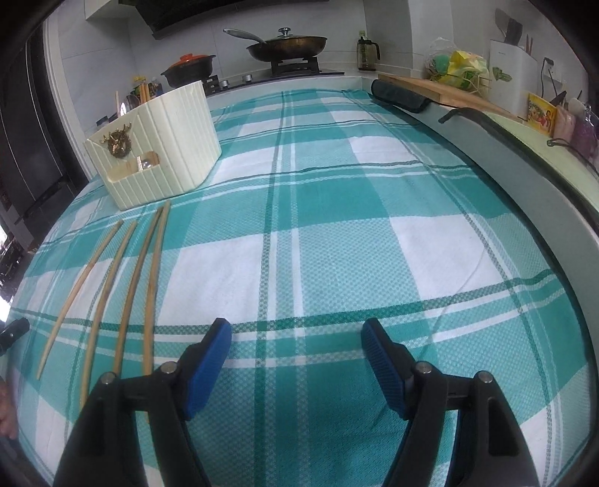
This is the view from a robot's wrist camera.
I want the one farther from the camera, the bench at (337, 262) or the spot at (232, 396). bench at (337, 262)
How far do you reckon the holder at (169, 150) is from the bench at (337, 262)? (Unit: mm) 212
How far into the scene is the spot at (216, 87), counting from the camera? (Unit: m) 0.727
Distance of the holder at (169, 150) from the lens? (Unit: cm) 20.4
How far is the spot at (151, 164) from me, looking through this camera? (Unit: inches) 8.4
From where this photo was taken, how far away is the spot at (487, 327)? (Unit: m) 0.101
